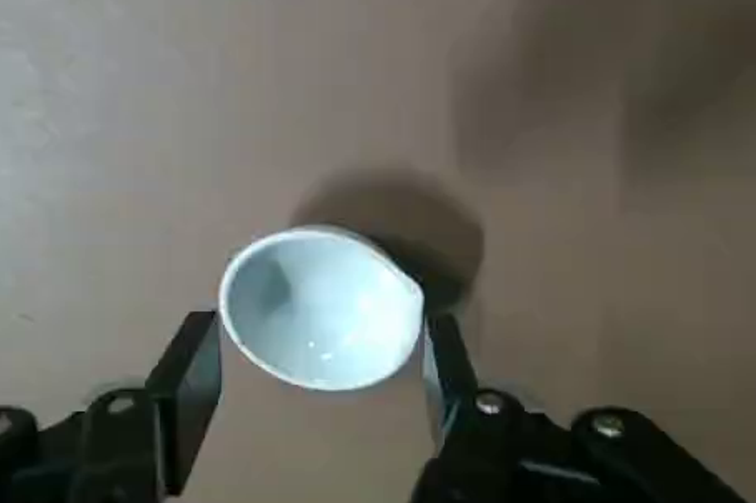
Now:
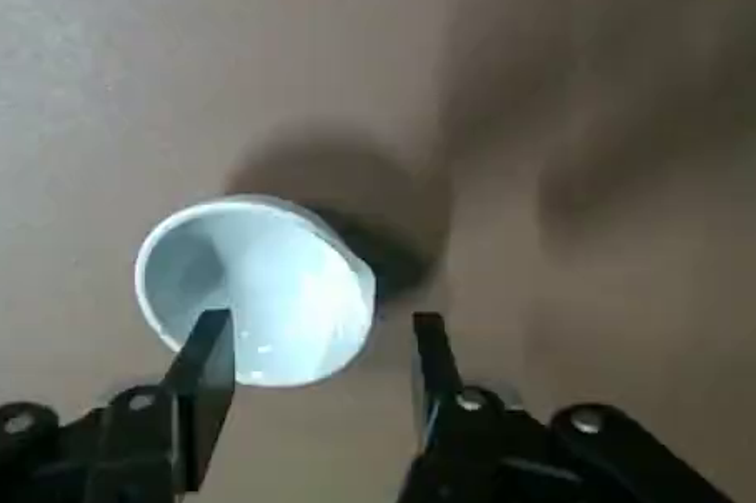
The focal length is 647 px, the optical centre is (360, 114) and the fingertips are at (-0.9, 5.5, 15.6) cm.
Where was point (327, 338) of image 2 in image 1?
[380, 347]
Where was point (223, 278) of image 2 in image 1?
[290, 297]
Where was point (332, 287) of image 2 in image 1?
[384, 300]
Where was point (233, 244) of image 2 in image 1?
[297, 267]
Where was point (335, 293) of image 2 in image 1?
[387, 306]
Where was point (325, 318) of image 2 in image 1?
[378, 329]
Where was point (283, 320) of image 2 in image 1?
[342, 332]
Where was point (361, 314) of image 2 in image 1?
[410, 324]
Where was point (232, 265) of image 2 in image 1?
[296, 286]
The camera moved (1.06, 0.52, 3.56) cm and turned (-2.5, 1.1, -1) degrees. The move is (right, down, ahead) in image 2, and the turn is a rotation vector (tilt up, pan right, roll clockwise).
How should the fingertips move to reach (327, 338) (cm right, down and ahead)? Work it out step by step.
In image 1: (380, 347)
Lens distortion: small
With the camera's turn undone = (380, 347) rotated by (2.5, -1.1, 1) degrees = (364, 316)
Shift in x = 364 - 327 = 37 px
Pixels from centre = 364 - 360 = 4 px
Depth = (focal length * move right - pixels from centre * move ahead) / shift = (647 * 1.06 - 4 * 3.56) / 37 = (685.82 - 14.24) / 37 = 671.58 / 37 = 18.2 cm
Right of the camera = (x - centre x) * depth / focal length = (327 - 360) * 18.2 / 647 = -0.9 cm
Down from the camera = (y - centre y) * depth / focal length = (338 - 114) * 18.2 / 647 = 6.3 cm
From the fingertips = (right, down, depth) - fingertips = (-0.9, 6.3, 18.2) - (-0.9, 5.5, 15.6) = (0.0, 0.8, 2.6) cm
Between the fingers? no
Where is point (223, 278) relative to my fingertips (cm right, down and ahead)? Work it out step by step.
In image 1: (290, 297)
Lens distortion: small
With the camera's turn undone = (290, 297) rotated by (2.5, -1.1, 1) degrees = (275, 266)
Shift in x = 275 - 223 = 52 px
Pixels from centre = 275 - 360 = -85 px
Depth = (focal length * move right - pixels from centre * move ahead) / shift = (647 * 1.06 - (-85) * 3.56) / 52 = (685.82 - (-302.6)) / 52 = 988.42 / 52 = 19.0 cm
Right of the camera = (x - centre x) * depth / focal length = (223 - 360) * 19.0 / 647 = -4.0 cm
Down from the camera = (y - centre y) * depth / focal length = (278 - 114) * 19.0 / 647 = 4.8 cm
From the fingertips = (right, down, depth) - fingertips = (-4.0, 4.8, 19.0) - (-0.9, 5.5, 15.6) = (-3.1, -0.7, 3.4) cm
Between the fingers? no
